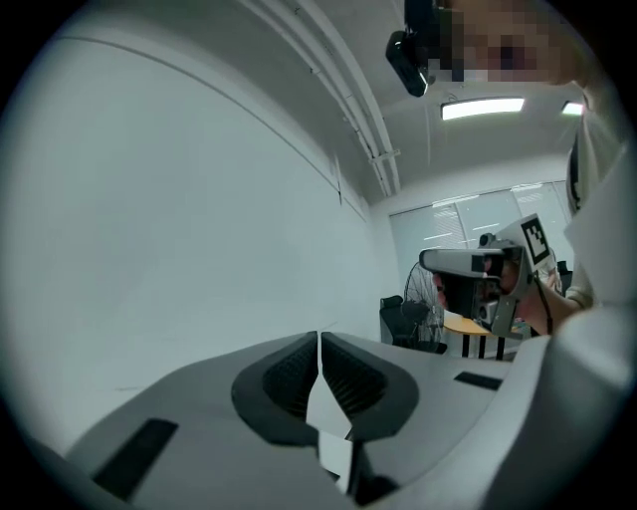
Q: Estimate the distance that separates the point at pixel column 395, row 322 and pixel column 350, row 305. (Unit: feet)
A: roughly 3.5 feet
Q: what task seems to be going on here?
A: someone seems to be holding up a hand-held device with a black and white marker on it, maybe to test or set it up.
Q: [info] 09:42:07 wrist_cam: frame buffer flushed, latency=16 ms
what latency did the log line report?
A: the log line reported a latency of 16 ms.
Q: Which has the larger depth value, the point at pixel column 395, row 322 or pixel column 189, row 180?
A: the point at pixel column 395, row 322
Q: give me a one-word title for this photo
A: gripper
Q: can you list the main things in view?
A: black gripper jaws, white wall, ceiling pipes, lights, a fan, a person holding a device
